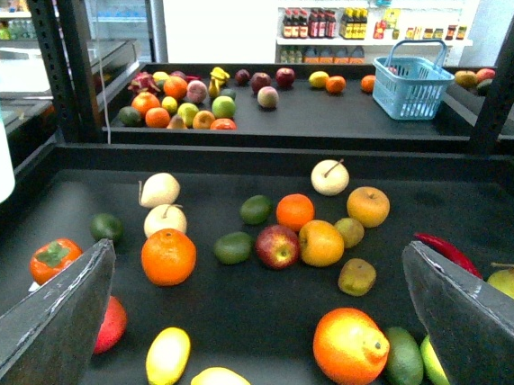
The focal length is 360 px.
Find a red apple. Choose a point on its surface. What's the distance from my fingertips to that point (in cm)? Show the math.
Where the fingertips would meet: at (256, 253), depth ≈ 10.0 cm
Red apple: at (277, 246), depth ≈ 66.6 cm
Ahead = object depth - fingertip depth = 66.6 - 10.0 = 56.6 cm
Right of the fingertips ≈ 8.4 cm
Down from the fingertips ≈ 11.4 cm
Straight-line distance = sqrt(ahead^2 + right^2 + down^2) = sqrt(56.6^2 + 8.4^2 + 11.4^2) = 58.3 cm
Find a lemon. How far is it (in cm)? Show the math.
Position in the image: (167, 356)
Edges: (146, 356), (189, 356)
Apparent span = 189 - 146 = 43 px
True span ≈ 6.1 cm
Depth = focal length * true span / apparent span = 360 * 6.1 / 43 = 51.1 cm
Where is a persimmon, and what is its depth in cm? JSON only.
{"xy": [55, 259], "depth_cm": 61.0}
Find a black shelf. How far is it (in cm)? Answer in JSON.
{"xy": [237, 308], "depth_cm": 61.0}
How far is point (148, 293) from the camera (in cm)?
63.7
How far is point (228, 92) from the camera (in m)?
1.607
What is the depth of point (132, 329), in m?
0.576
